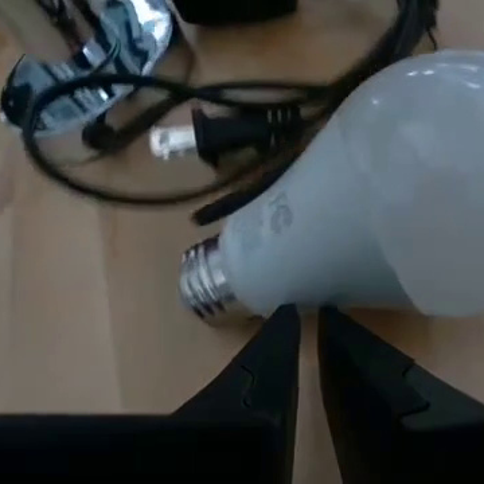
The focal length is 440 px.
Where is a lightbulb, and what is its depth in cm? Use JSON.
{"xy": [425, 214], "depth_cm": 8.3}
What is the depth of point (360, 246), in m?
0.089
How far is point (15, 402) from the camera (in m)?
0.152
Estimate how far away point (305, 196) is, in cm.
9.8
